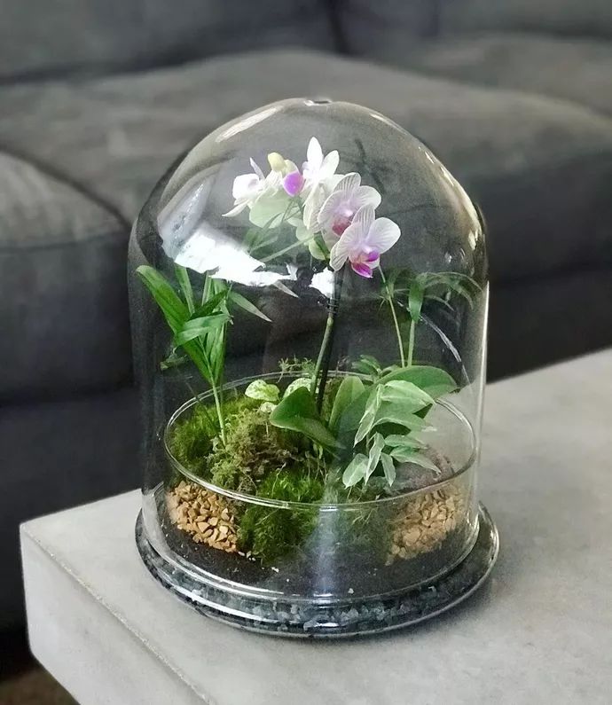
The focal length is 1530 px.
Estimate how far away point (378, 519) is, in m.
0.913
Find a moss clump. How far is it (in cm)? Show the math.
Pixel: (255, 452)
Endpoints: (207, 458), (302, 447)
Size in the image = √((302 − 207)² + (458 − 447)²) = 96 px
Real size ≈ 5.8 cm
Distance from the camera = focal length × real size / size in the image = 1530 × 5.8 / 96 = 92.4 cm
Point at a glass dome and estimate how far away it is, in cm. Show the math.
Pixel: (310, 374)
Endpoints: (306, 99), (315, 631)
Size in the image = √((315 − 306)² + (631 − 99)²) = 532 px
Real size ≈ 33.0 cm
Distance from the camera = focal length × real size / size in the image = 1530 × 33.0 / 532 = 94.9 cm
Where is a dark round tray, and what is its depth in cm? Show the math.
Pixel: (330, 614)
Endpoints: (165, 587), (484, 579)
Size in the image = √((484 − 165)² + (587 − 579)²) = 319 px
Real size ≈ 18.9 cm
Distance from the camera = focal length × real size / size in the image = 1530 × 18.9 / 319 = 90.6 cm
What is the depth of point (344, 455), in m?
0.920
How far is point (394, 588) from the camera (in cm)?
91.3
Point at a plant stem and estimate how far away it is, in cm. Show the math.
Pixel: (326, 341)
Endpoints: (317, 409), (342, 267)
Size in the image = √((342 − 317)² + (409 − 267)²) = 144 px
Real size ≈ 8.9 cm
Distance from the camera = focal length × real size / size in the image = 1530 × 8.9 / 144 = 94.6 cm
